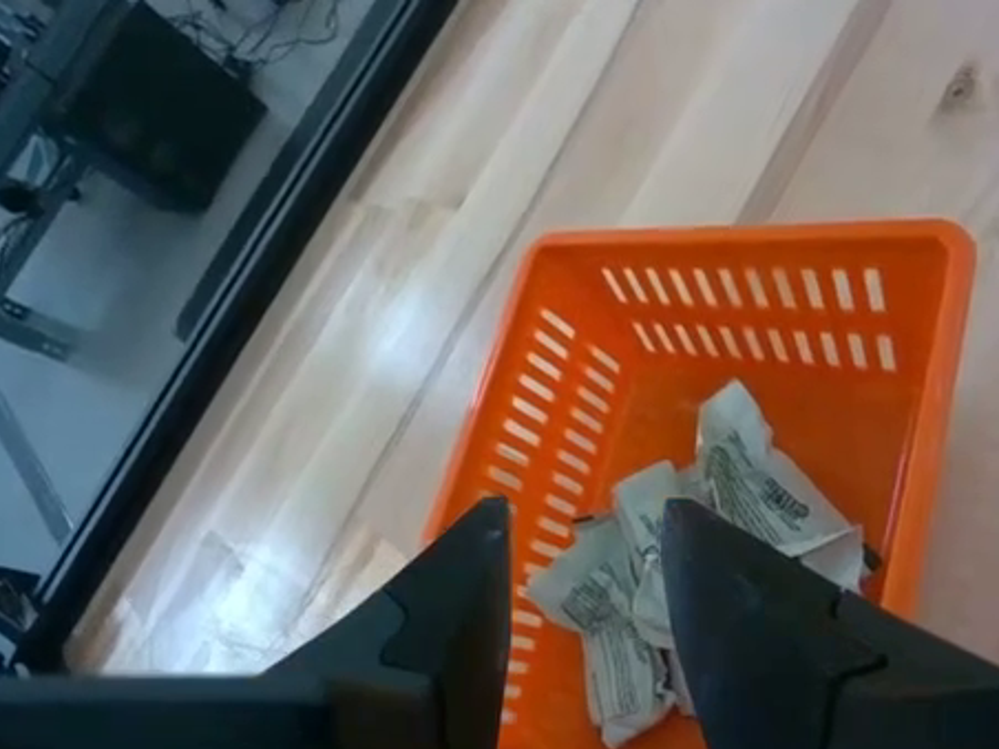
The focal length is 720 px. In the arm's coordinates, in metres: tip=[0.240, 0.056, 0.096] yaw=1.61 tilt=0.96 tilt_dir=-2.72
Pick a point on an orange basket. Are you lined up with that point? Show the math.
Orange basket: pixel (805, 310)
Going straight down, the gripper lands at: (744, 646)
Gap right in the image: about 0.035 m
Gap up in the image: about 0.073 m
Image right, in the arm's axes = (cos(yaw), sin(yaw)) = (cos(1.61), sin(1.61)) = (-0.039, 0.999)
Image up, in the arm's axes = (-sin(yaw), cos(yaw)) = (-0.999, -0.039)
Move = gap right * image right + gap up * image up = 0.035 * (-0.039, 0.999) + 0.073 * (-0.999, -0.039) = (-0.074, 0.032) m
Target = tip + move = (0.240, 0.056) + (-0.074, 0.032) = (0.166, 0.088) m
Distance to move = sqrt((-0.074)^2 + 0.032^2) = 0.081 m
Lined up (within 0.02 m)? 0.081 >= 0.02, so no
